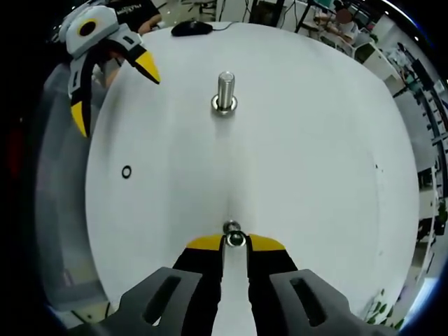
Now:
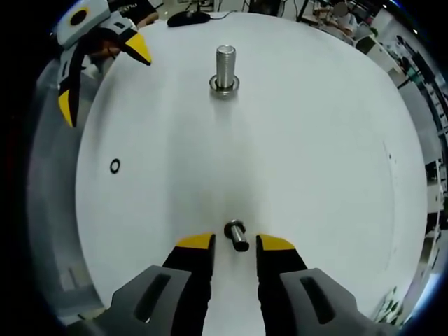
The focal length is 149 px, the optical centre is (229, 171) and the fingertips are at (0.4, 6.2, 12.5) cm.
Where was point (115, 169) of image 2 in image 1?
[127, 175]
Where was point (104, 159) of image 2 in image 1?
[115, 165]
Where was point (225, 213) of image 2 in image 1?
[223, 216]
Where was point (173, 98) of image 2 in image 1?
[178, 113]
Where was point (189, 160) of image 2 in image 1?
[192, 170]
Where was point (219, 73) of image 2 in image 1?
[220, 95]
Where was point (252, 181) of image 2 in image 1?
[246, 190]
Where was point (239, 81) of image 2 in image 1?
[237, 101]
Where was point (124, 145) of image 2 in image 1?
[133, 153]
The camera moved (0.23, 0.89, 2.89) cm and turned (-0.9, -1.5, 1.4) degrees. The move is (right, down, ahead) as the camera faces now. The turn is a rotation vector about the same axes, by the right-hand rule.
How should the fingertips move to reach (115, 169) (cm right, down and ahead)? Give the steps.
Match in image 1: (127, 175)
Lens distortion: too large to triangulate
Estimated depth: about 14.4 cm
Right of the camera: about -14.0 cm
Down from the camera: about -0.2 cm
From the fingertips = (right, down, depth) - fingertips = (-14.0, -0.2, 14.4) - (0.4, 6.2, 12.5) = (-14.4, -6.4, 1.9) cm
Would the fingertips close on that exact spot? no
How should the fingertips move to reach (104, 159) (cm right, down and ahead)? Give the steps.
Match in image 1: (115, 165)
Lens distortion: too large to triangulate
Estimated depth: about 14.6 cm
Right of the camera: about -16.6 cm
Down from the camera: about -1.6 cm
From the fingertips = (right, down, depth) - fingertips = (-16.6, -1.6, 14.6) - (0.4, 6.2, 12.5) = (-17.0, -7.8, 2.1) cm
Would the fingertips close on that exact spot? no
